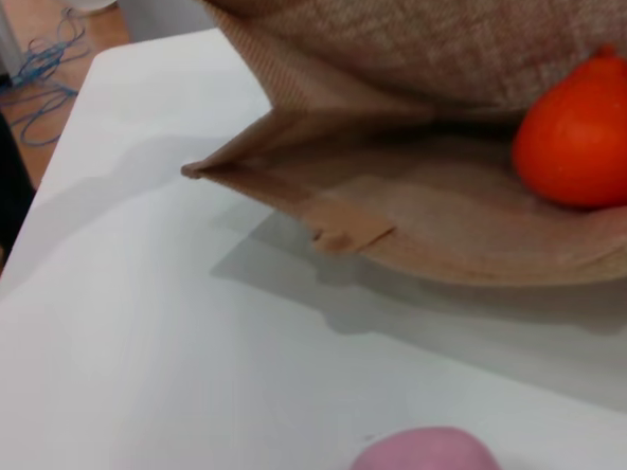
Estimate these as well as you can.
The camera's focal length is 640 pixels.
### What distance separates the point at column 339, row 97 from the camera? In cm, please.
36.2 centimetres

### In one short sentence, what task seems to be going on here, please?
It looks like objects are being put into or taken out of an open bag, though it isn't clear which.

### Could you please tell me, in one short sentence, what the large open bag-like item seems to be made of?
It seems to be made of a coarse woven fabric, perhaps burlap.

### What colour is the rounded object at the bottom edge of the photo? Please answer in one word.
Pink

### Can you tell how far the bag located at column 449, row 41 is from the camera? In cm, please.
34.4 centimetres

